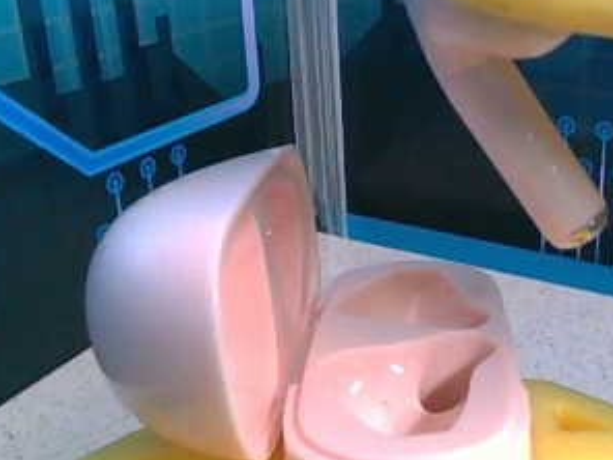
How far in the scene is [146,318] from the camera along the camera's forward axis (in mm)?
64

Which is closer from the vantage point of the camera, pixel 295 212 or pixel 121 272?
pixel 121 272

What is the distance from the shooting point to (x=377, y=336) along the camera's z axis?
0.255ft

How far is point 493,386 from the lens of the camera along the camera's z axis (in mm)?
68

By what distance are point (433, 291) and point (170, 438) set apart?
34 millimetres

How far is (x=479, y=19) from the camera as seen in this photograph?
0.056 meters

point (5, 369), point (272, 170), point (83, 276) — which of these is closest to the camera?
point (272, 170)

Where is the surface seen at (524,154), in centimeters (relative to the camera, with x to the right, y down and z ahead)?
(1.8, -0.6, 6.4)

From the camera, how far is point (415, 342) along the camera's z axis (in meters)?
0.075

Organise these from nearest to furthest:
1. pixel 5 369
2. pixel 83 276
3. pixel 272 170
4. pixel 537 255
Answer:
1. pixel 272 170
2. pixel 5 369
3. pixel 83 276
4. pixel 537 255

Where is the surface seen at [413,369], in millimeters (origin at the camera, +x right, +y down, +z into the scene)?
(10, 12, 74)

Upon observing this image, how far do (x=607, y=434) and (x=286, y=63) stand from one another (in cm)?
79.1

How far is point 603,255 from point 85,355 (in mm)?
472

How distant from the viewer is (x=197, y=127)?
75.1 cm

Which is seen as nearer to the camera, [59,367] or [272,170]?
[272,170]

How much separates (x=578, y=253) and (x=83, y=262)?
0.453m

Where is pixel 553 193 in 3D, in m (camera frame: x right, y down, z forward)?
(0.020, -0.003, 0.065)

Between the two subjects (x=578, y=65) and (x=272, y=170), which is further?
(x=578, y=65)

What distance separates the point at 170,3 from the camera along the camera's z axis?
2.274 ft

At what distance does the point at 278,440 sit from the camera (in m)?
0.072

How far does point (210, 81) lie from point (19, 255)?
0.768 ft

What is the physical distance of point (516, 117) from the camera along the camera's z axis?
2.50 inches

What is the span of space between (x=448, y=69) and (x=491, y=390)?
1.05 inches
